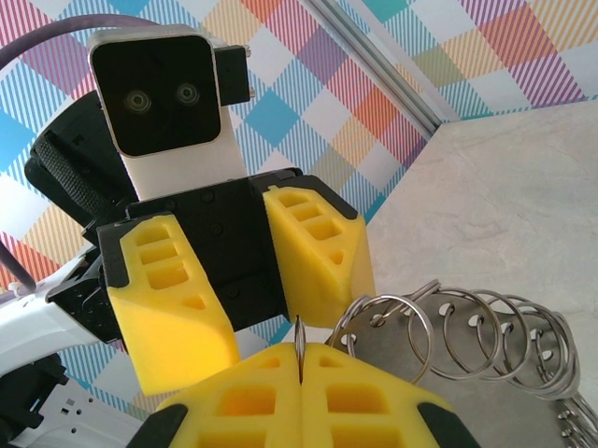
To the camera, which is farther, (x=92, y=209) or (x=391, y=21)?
(x=391, y=21)

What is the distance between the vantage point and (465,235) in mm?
552

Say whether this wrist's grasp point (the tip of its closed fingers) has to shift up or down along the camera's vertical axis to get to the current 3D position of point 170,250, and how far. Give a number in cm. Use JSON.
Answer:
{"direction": "up", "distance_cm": 2.7}

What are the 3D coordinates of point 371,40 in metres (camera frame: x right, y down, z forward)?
(0.163, -0.393, 0.775)

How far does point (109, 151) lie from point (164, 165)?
7.4 centimetres

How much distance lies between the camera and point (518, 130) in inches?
23.98

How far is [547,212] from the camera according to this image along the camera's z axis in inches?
18.34

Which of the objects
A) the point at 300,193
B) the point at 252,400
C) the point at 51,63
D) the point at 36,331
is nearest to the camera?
the point at 252,400

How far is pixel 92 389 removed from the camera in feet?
2.400

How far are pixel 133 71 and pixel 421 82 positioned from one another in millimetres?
774

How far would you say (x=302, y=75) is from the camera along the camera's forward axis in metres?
0.773

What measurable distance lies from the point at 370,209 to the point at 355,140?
0.165 m

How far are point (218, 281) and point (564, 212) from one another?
0.464 meters

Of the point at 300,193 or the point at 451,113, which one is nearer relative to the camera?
the point at 300,193

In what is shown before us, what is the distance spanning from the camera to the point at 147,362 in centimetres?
9.7

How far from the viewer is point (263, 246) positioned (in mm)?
168

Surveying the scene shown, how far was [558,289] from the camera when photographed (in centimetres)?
39.6

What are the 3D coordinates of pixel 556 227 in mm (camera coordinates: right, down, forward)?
(320, 2, 444)

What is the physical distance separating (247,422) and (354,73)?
2.778 feet

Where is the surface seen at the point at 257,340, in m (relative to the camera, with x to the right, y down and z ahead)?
(-0.084, 0.260, 0.828)

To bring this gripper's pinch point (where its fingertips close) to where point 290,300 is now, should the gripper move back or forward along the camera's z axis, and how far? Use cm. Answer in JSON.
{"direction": "forward", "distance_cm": 6.3}

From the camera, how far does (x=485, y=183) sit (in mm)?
590

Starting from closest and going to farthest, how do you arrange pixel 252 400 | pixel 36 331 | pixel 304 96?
pixel 252 400 < pixel 36 331 < pixel 304 96

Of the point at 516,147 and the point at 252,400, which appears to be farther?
the point at 516,147

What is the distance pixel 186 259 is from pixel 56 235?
694mm

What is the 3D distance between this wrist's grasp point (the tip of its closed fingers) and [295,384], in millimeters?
23

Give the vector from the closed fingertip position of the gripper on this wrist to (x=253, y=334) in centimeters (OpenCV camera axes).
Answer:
(-9.3, 21.1, 73.1)
